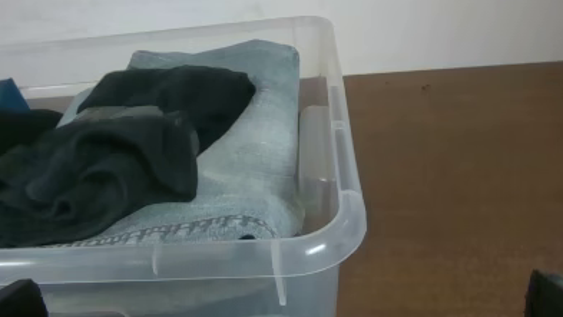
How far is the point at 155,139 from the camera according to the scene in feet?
0.680

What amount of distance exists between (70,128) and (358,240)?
0.454 ft

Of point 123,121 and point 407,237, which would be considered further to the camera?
point 407,237

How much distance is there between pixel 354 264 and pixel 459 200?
11.2 centimetres

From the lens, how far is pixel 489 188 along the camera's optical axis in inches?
15.37

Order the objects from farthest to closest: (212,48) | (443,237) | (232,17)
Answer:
1. (232,17)
2. (212,48)
3. (443,237)

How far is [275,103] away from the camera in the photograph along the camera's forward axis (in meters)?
0.302

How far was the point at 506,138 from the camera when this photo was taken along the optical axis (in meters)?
0.451

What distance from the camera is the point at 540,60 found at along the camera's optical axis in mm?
591

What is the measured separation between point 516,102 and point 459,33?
0.122m

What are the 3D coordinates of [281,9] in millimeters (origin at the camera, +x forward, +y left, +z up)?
(578, 0, 188)

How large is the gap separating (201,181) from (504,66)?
1.638 ft

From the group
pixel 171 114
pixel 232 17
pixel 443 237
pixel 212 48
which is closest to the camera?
pixel 171 114

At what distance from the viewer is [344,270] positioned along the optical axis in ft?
1.083

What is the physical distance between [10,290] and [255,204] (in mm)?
125

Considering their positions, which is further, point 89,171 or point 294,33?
point 294,33

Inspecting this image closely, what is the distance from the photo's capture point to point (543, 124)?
46.7 centimetres

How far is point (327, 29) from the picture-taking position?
13.93 inches

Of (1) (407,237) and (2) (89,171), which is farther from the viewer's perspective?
(1) (407,237)

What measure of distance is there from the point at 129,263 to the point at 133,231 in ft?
0.095

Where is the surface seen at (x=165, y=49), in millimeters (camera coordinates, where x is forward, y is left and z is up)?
(387, 98, 92)

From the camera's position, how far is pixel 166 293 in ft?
0.610

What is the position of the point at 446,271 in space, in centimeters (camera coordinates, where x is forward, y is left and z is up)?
(32.1, -11.1, -7.6)
